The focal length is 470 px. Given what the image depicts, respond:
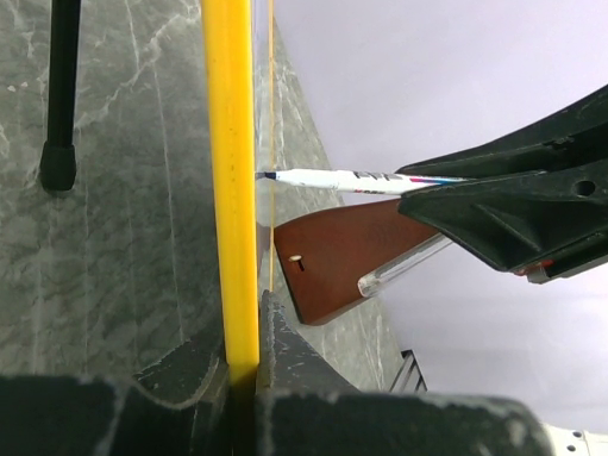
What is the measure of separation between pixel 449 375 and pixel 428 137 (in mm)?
376

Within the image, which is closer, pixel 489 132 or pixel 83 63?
pixel 83 63

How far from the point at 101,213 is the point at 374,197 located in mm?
535

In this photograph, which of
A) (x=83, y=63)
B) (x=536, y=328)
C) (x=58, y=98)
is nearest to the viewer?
(x=58, y=98)

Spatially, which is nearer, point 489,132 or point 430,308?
point 489,132

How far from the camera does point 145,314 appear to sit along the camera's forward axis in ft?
0.94

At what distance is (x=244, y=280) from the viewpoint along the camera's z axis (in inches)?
3.19

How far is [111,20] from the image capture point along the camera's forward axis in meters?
0.36

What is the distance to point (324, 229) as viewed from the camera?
457 mm

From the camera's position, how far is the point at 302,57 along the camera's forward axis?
78.2 centimetres

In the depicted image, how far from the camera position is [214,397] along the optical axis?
0.07m

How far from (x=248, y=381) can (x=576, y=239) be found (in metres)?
0.21

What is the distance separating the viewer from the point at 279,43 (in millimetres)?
743

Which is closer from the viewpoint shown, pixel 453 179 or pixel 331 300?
pixel 453 179

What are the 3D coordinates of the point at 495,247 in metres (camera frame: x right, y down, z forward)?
(0.100, 0.010, 0.250)

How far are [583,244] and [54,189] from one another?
28.1 centimetres

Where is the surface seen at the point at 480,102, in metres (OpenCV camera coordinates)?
(0.252, -0.179, 0.691)

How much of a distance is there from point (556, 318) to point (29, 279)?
689mm

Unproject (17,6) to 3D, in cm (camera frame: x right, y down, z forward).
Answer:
(-17.8, -13.8, 28.1)

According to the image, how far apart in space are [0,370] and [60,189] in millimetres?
103

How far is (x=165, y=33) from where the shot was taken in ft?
1.41

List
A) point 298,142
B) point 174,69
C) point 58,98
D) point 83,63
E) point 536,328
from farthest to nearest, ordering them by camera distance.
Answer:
point 536,328, point 298,142, point 174,69, point 83,63, point 58,98

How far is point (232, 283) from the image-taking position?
3.20 inches
